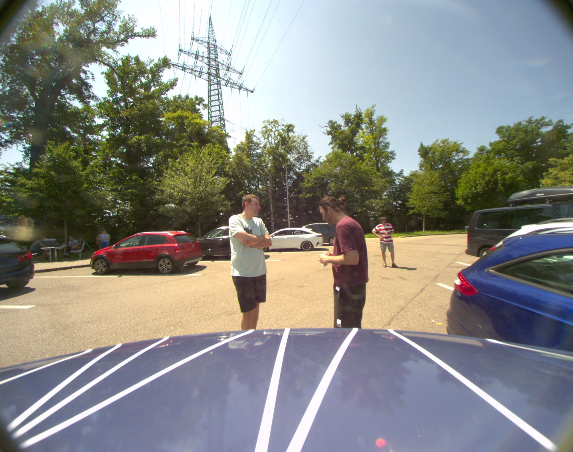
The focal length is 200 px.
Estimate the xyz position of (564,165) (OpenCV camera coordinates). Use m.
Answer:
(19.32, -4.36, 14.07)

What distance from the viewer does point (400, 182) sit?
1415 inches

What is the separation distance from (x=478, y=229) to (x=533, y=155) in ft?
207

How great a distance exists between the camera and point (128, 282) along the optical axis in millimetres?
6518

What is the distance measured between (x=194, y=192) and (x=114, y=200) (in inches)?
515

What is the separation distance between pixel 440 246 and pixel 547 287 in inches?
573

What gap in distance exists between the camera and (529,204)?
228 inches

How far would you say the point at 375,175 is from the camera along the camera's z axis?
3090 centimetres

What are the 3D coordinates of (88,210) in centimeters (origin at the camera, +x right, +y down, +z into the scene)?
(-1326, -115, 1337)

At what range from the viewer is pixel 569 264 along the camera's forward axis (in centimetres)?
127

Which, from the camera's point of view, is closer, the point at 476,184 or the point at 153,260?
the point at 153,260

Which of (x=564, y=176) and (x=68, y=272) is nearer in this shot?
(x=68, y=272)

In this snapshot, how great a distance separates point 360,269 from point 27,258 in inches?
345

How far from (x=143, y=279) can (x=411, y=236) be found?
78.1 ft

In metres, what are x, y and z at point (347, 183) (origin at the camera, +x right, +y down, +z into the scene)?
(8.16, -6.07, 27.29)

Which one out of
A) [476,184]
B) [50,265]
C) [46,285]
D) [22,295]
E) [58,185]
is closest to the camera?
[22,295]

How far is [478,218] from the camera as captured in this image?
682 cm

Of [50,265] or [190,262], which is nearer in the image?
[190,262]

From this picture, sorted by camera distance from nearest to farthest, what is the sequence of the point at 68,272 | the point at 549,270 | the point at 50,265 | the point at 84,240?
the point at 549,270
the point at 68,272
the point at 50,265
the point at 84,240

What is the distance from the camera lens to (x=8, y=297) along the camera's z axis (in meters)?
5.38

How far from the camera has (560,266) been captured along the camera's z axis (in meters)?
1.30

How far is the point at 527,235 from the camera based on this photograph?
3573 mm

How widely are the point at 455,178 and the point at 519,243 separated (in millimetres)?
45138
